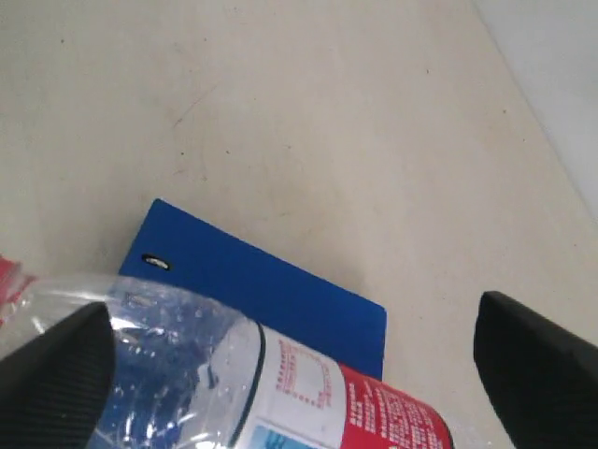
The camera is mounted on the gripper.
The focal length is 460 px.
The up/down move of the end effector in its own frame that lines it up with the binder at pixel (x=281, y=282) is 5.4cm down.
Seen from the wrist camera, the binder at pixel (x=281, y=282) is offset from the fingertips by 0.7cm to the left.
